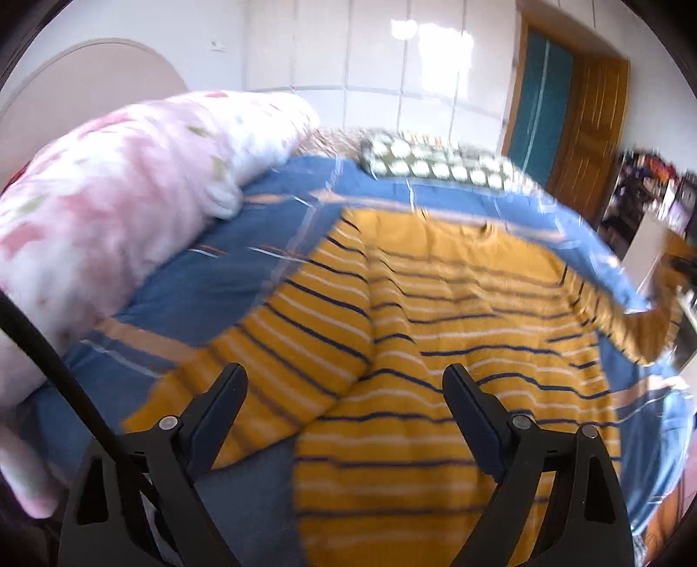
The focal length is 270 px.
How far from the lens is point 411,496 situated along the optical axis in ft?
0.491

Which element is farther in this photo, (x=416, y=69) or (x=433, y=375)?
(x=416, y=69)

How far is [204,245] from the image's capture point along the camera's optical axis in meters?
0.364

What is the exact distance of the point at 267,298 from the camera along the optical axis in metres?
0.301

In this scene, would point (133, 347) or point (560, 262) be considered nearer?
point (133, 347)

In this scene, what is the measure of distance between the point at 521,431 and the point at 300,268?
299 mm

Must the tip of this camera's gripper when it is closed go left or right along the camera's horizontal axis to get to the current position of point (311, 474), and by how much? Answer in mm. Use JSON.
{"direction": "left", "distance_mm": 26}

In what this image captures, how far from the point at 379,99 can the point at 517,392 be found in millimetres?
2117

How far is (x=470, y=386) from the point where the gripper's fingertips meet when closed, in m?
0.063

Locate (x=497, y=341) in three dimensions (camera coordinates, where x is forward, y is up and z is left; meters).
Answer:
(0.258, -0.053, -0.166)

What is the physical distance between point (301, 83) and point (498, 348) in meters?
2.197

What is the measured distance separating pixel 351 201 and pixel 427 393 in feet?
1.327

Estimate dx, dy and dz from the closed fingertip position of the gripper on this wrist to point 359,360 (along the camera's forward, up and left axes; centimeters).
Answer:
(11.3, -2.7, -1.2)

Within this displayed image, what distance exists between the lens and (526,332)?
0.270m

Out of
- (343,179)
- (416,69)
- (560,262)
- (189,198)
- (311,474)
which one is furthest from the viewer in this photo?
(416,69)

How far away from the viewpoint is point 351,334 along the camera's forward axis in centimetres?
26.2

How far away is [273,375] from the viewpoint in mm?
226

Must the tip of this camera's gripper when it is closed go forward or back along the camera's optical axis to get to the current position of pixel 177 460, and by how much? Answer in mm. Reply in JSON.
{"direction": "back", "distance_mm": 79}

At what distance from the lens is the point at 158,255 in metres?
0.284

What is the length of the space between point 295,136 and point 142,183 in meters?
0.524

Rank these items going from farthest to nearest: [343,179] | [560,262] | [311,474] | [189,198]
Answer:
1. [343,179]
2. [560,262]
3. [189,198]
4. [311,474]

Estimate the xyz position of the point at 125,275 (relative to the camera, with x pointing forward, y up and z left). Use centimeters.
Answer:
(23.6, 2.0, 26.0)

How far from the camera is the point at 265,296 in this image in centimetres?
30.4

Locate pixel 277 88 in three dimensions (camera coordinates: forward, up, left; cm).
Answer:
(161.6, 161.4, 54.7)

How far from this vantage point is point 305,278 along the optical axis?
31.7 centimetres

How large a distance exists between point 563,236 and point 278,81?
7.065ft
